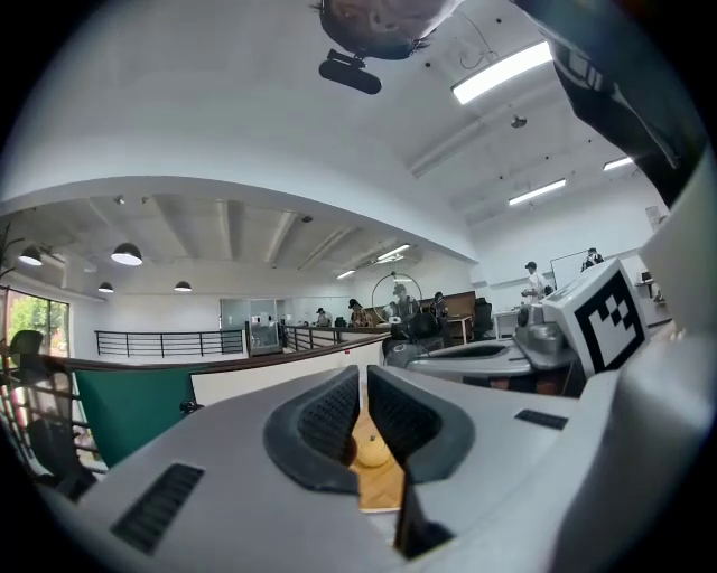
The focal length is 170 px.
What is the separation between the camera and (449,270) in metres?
4.514

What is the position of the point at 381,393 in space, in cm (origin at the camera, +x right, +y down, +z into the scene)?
(1.5, 6.5, 8.9)

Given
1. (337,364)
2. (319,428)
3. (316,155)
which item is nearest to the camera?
(319,428)

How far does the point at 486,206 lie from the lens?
11.069 feet

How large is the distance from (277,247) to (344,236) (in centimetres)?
195.6

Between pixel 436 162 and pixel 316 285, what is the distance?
15.327ft

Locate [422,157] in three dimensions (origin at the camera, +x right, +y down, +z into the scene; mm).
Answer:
(1064, -2043, 2244)

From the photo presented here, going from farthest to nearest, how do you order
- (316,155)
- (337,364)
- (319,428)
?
(316,155) → (337,364) → (319,428)

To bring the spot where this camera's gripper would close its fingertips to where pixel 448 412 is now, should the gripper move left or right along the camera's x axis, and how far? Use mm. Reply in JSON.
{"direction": "right", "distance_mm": 28}

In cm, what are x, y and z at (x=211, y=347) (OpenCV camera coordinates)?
(-446.0, 196.6, 404.0)

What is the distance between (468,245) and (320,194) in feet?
12.187

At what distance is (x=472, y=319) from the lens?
388.9 cm

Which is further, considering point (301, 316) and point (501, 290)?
point (301, 316)

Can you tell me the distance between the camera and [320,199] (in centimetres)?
133.4

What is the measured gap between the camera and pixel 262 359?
85.7cm

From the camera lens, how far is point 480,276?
3.845 metres

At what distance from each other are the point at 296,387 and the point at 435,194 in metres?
3.769

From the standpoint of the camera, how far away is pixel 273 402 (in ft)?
0.196

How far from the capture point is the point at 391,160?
7.331 feet

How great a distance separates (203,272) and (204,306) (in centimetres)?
103.9

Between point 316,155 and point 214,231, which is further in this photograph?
point 214,231

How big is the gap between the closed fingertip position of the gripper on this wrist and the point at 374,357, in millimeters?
1238

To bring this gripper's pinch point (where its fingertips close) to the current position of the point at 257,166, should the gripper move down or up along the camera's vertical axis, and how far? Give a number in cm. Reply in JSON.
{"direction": "up", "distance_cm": 96.9}

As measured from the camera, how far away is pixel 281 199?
120.3cm

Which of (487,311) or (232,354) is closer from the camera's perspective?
(487,311)

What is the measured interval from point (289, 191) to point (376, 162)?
1.490 metres

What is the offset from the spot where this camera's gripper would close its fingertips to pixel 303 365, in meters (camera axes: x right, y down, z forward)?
(-0.326, 0.433, 0.808)
